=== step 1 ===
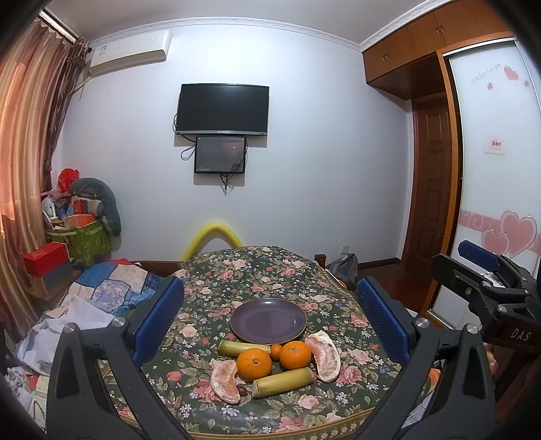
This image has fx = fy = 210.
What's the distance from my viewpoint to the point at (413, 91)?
1.55 meters
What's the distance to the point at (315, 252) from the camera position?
1.96 meters
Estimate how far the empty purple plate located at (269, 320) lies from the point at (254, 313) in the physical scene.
0.05 meters
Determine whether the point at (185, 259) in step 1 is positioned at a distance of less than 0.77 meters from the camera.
no
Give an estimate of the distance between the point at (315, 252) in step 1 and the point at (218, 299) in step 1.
1.45 meters
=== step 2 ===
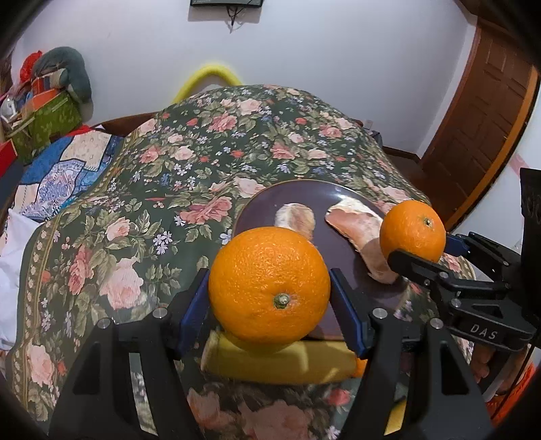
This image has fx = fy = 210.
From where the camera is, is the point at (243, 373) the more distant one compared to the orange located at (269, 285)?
yes
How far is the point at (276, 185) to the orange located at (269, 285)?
0.18 meters
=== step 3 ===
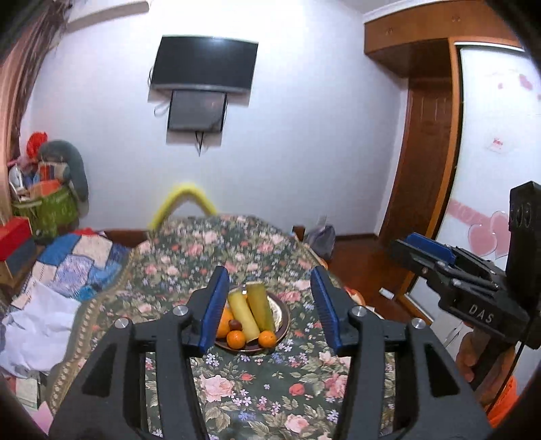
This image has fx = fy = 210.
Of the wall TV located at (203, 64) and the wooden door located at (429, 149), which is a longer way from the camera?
the wooden door
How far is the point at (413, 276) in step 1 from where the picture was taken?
1.91 meters
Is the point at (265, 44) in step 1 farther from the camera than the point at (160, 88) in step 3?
yes
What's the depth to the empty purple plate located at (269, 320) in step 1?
0.50 meters
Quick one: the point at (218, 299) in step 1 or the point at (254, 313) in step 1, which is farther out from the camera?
the point at (218, 299) in step 1
